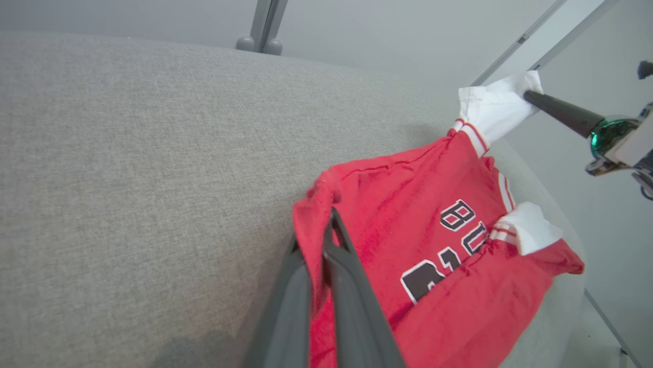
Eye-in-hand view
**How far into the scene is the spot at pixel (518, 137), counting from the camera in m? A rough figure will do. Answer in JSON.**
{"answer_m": 0.97}

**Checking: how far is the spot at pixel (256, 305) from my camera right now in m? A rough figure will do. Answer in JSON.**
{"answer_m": 0.15}

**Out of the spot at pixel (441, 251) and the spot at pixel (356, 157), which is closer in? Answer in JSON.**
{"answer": "spot at pixel (441, 251)"}

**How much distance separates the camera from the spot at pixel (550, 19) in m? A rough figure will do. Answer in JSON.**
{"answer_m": 0.86}

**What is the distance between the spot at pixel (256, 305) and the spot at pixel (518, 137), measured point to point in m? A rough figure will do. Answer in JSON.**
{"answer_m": 1.19}

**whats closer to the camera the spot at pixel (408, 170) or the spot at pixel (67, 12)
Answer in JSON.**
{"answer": "spot at pixel (408, 170)"}

